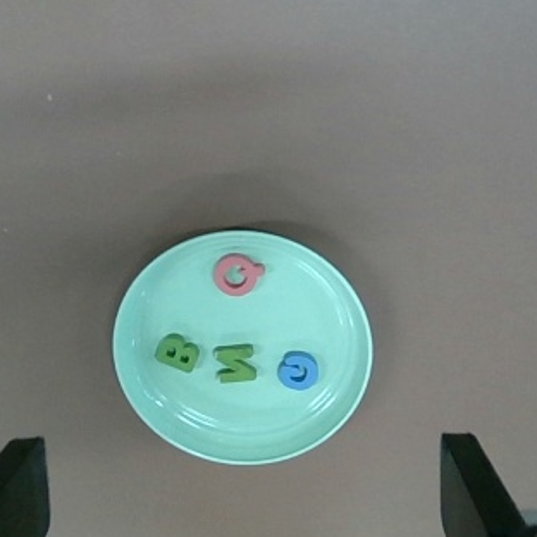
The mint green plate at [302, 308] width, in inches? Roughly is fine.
8 inches

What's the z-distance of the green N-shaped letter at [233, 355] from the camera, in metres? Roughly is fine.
0.53 metres

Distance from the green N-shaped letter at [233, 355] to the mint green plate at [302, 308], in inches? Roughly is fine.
3 inches

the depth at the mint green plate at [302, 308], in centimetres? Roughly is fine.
52 centimetres

